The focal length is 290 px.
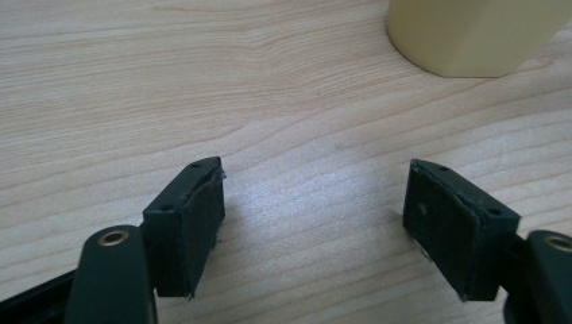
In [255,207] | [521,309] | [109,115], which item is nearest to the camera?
[521,309]

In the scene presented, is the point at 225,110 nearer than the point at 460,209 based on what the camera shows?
No

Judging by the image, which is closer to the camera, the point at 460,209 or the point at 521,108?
the point at 460,209

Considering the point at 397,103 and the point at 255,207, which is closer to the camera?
the point at 255,207

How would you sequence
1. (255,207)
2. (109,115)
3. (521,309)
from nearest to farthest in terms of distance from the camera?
(521,309)
(255,207)
(109,115)

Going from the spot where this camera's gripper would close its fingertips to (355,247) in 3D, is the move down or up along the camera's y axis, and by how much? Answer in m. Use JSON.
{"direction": "down", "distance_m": 0.022}

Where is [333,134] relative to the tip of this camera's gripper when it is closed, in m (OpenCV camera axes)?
(0.011, -0.019, 0.010)

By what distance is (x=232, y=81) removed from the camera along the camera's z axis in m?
0.138

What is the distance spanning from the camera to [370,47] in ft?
0.493

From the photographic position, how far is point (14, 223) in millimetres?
104

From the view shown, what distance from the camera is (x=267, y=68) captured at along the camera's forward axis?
14.3 centimetres

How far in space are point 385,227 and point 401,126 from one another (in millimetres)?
47

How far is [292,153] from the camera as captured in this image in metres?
0.119

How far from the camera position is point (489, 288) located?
6.6 cm

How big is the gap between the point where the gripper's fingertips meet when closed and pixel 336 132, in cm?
2.5

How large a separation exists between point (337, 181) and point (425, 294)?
4.7 cm

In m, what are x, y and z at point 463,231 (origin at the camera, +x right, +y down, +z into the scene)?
(0.041, 0.016, 0.067)

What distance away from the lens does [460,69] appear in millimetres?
135

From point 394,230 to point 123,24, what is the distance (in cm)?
17.0

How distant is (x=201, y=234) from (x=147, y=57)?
0.112 m

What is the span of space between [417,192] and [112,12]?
0.182m

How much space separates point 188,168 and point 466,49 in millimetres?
124

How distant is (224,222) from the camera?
10.5 cm

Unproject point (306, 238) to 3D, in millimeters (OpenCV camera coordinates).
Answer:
(7, 26, 102)

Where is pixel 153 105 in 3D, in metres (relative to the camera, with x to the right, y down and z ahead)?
(-0.060, -0.025, 0.131)

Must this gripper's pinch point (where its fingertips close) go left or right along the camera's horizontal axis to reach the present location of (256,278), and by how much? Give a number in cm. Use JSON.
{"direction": "left", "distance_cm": 1.9}

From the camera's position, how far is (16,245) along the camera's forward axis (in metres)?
0.100
